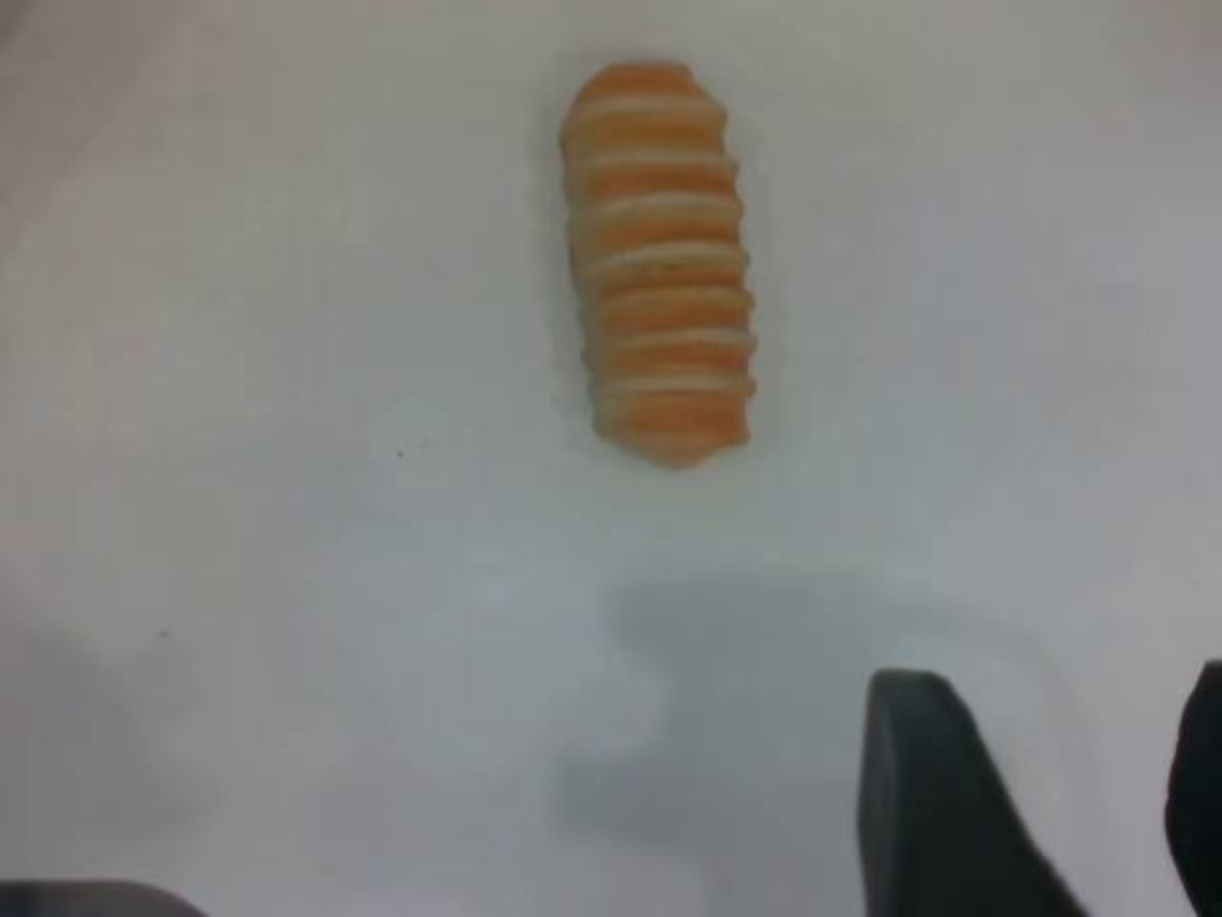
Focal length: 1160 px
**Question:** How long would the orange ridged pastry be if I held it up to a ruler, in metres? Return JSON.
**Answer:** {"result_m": 0.143}

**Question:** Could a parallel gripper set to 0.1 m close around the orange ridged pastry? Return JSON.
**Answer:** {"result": true}

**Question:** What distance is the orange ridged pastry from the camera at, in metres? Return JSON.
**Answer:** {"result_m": 0.396}

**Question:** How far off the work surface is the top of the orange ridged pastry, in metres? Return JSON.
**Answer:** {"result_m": 0.043}

